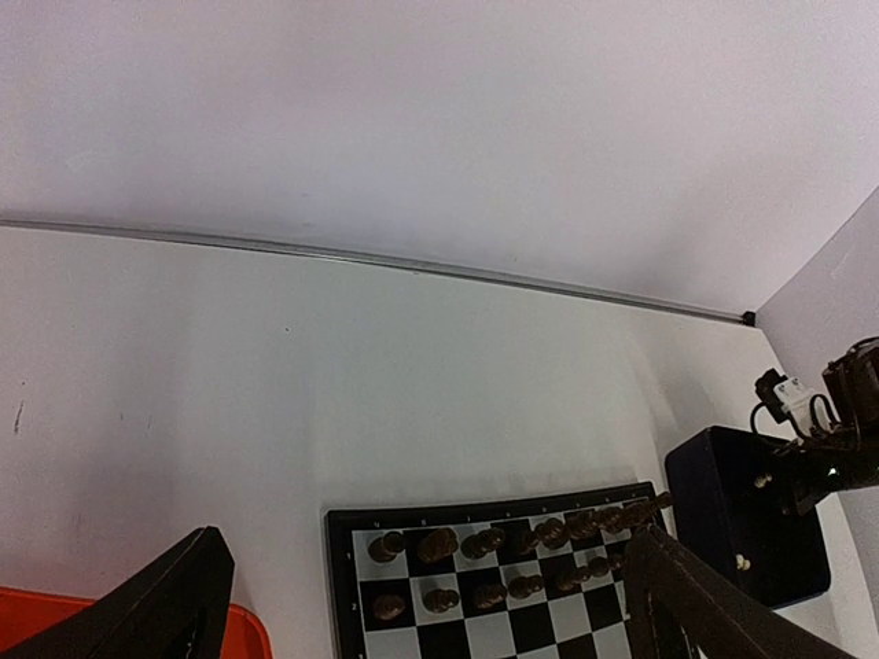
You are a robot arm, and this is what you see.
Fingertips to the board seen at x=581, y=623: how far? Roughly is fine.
26 centimeters

